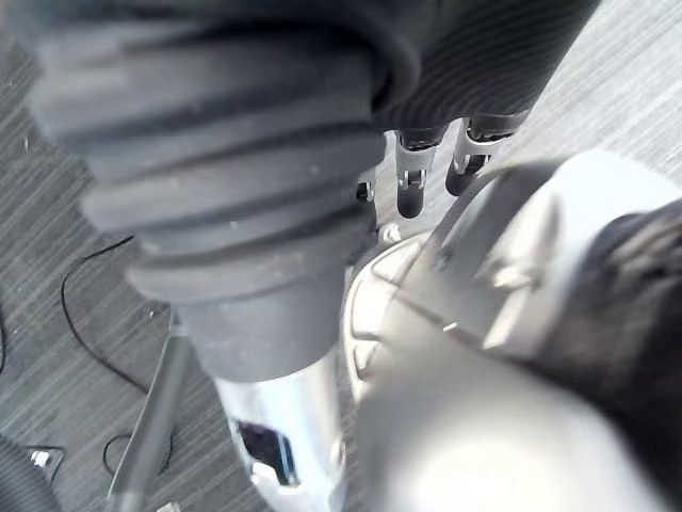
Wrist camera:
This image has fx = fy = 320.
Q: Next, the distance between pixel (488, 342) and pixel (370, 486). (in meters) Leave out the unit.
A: 0.056
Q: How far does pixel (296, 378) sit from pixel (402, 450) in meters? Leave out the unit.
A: 0.051
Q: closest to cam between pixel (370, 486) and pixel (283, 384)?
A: pixel (283, 384)
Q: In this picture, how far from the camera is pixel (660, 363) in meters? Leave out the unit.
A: 0.066
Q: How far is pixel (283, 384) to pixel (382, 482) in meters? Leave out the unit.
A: 0.057
